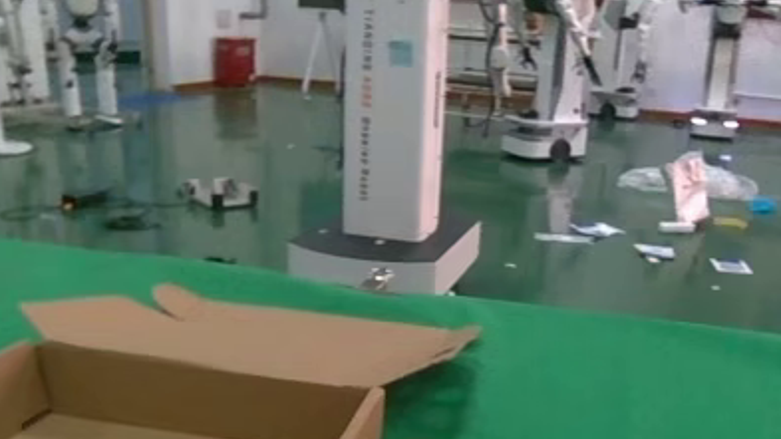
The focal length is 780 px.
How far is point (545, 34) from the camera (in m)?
5.36
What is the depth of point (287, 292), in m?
0.78
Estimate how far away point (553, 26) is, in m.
5.35
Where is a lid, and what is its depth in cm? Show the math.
Position in the image: (267, 340)
Edge pixels: (25, 305), (440, 361)
Apparent size = √((440 - 25)² + (361 - 305)²) = 419 px
Real size ≈ 30.7 cm
Distance from the camera = focal length × real size / apparent size = 780 × 30.7 / 419 = 57.2 cm
